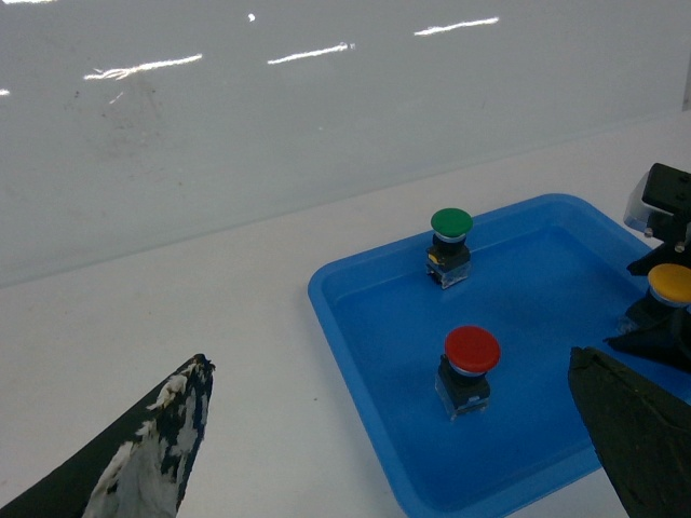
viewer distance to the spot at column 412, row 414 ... 34.3 cm
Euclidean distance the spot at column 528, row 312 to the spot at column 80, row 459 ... 40.0 cm
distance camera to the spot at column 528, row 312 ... 41.0 cm
